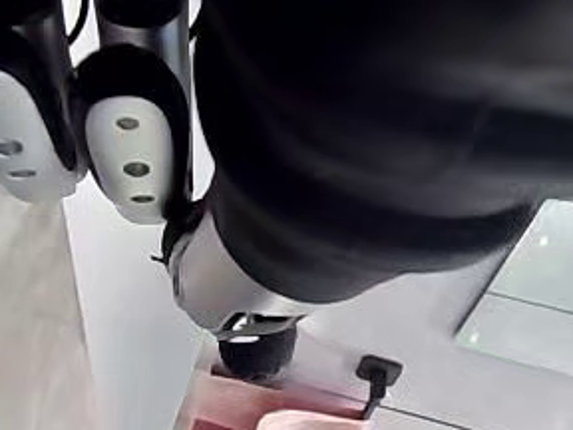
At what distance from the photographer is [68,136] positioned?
0.106 meters

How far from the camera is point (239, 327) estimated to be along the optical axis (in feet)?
0.403

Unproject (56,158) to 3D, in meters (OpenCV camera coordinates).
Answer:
(-0.042, -0.010, 0.108)

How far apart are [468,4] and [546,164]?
0.020m

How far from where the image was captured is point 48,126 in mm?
100

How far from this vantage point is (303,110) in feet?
0.195

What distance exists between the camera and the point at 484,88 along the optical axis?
5.5cm

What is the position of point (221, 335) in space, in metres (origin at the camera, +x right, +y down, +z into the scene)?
(-0.014, 0.026, 0.129)

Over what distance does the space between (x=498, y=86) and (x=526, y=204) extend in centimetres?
2.0

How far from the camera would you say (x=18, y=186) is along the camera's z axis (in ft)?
0.378

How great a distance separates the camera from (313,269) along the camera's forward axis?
0.262 feet

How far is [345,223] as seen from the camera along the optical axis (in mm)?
70

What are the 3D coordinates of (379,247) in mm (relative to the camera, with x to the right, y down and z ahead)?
(11, 4, 71)

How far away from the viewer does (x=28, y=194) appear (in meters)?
0.118
